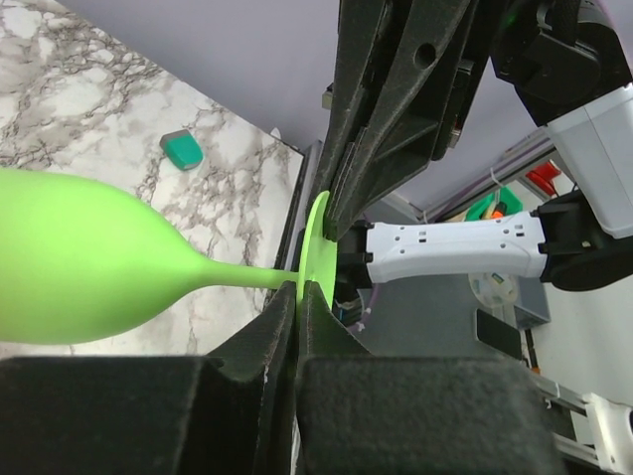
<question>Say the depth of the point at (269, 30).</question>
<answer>59.7 centimeters.</answer>
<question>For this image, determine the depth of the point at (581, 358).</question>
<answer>203.6 centimeters.</answer>
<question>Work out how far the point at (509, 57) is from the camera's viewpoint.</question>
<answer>23.4 centimeters.</answer>
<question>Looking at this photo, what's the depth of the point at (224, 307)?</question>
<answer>50.1 centimeters.</answer>
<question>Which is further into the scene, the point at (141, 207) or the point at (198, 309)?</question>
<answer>The point at (198, 309).</answer>
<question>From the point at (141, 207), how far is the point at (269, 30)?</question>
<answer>52.5 centimeters.</answer>
